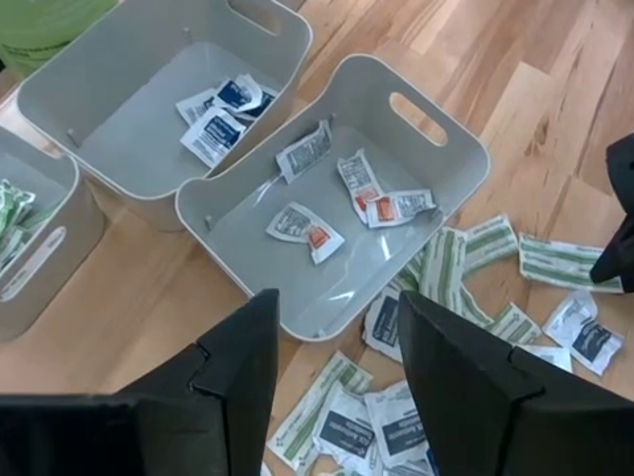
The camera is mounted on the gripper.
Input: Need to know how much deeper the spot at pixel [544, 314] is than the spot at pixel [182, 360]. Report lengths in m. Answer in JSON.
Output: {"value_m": 0.288}
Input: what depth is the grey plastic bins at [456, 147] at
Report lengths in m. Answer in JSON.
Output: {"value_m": 0.326}
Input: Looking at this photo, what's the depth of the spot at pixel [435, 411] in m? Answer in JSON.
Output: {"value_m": 0.084}
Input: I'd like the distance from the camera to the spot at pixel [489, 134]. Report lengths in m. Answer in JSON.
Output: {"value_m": 0.416}
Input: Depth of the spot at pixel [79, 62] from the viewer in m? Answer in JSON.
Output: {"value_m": 0.314}
